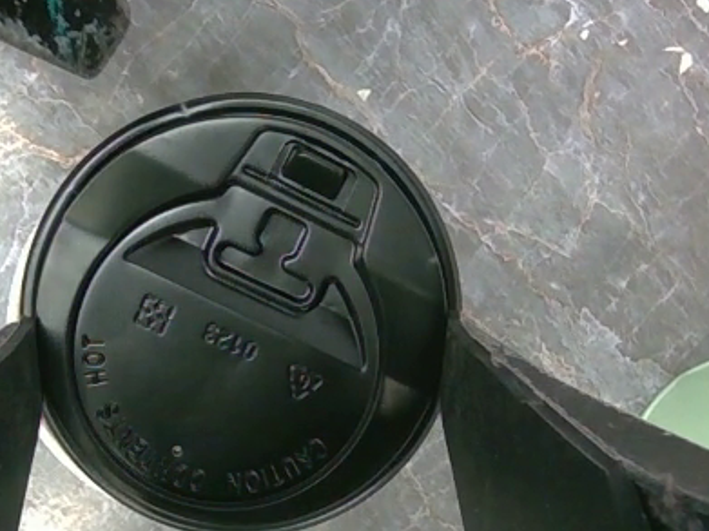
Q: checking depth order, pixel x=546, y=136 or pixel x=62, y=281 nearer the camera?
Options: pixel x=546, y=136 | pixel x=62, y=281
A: pixel x=62, y=281
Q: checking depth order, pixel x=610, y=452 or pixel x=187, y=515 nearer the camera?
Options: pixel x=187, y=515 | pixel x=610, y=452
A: pixel x=610, y=452
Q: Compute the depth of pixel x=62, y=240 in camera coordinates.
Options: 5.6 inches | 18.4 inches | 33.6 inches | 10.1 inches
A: 5.6 inches
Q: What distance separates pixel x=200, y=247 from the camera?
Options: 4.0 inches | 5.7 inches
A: 5.7 inches
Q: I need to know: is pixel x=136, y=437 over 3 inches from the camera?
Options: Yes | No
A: Yes
